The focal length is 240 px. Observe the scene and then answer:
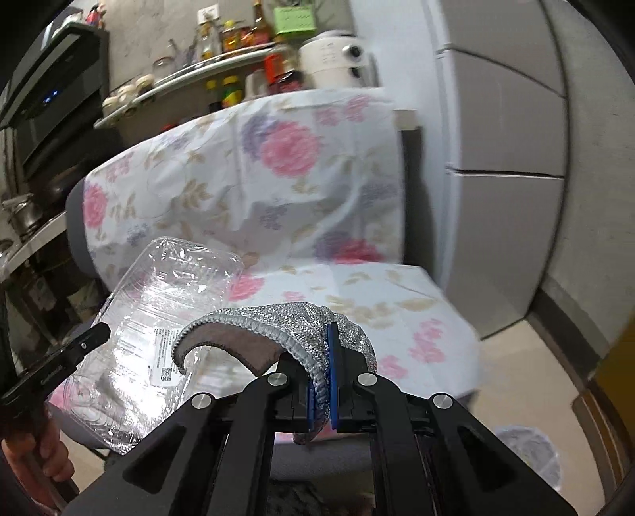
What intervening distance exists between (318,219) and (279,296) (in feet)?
0.536

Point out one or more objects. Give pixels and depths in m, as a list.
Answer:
- silver glittery scrap (278, 322): 0.101 m
- grey refrigerator (508, 159): 0.394 m
- floral cover (278, 179): 0.427 m

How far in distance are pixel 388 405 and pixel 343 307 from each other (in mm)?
304

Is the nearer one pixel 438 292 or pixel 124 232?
pixel 438 292

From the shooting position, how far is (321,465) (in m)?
0.182

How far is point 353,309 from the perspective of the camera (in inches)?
14.08

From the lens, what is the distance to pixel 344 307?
365mm

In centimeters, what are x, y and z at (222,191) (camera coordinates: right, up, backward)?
(-18.2, 14.9, -41.9)

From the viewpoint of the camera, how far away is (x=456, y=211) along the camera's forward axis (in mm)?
454

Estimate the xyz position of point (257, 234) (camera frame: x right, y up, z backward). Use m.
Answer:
(-0.123, 0.070, -0.472)

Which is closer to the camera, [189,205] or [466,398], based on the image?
[466,398]

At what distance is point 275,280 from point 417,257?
1.393ft

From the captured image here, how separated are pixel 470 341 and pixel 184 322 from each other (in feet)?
1.099

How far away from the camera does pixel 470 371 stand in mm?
222

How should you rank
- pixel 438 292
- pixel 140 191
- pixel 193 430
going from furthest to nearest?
pixel 140 191
pixel 438 292
pixel 193 430

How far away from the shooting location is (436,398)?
0.065 meters

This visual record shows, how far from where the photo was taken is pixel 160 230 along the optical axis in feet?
1.372

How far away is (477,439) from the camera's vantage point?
0.046 m
